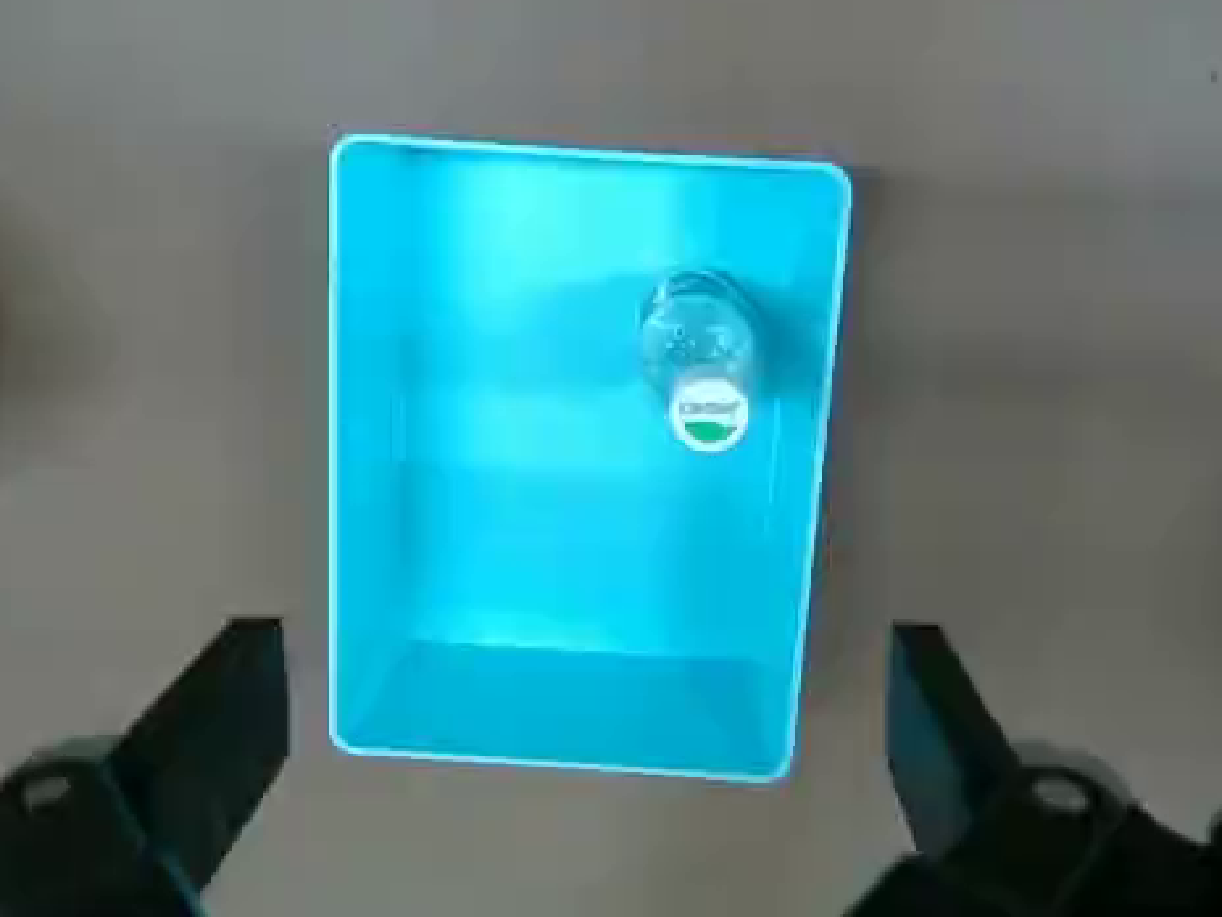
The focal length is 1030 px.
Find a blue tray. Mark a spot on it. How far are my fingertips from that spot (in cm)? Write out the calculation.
Where the fingertips would meet: at (593, 639), depth ≈ 15.6 cm
Blue tray: at (393, 449), depth ≈ 58.3 cm
Ahead = object depth - fingertip depth = 58.3 - 15.6 = 42.7 cm
Right of the fingertips ≈ -13.6 cm
Down from the fingertips ≈ 3.0 cm
Straight-line distance = sqrt(ahead^2 + right^2 + down^2) = sqrt(42.7^2 + (-13.6)^2 + 3.0^2) = 44.9 cm
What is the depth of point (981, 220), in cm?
57.1
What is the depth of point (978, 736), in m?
0.11
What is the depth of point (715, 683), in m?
0.60
